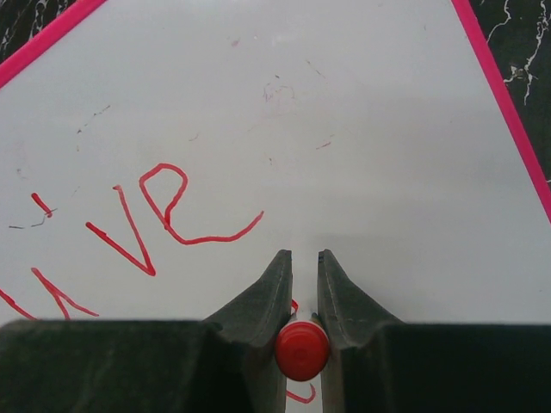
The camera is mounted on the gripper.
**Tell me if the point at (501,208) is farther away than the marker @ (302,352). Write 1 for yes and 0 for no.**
1

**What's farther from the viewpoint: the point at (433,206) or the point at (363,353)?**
point at (433,206)

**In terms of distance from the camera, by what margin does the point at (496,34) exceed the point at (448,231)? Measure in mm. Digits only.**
117

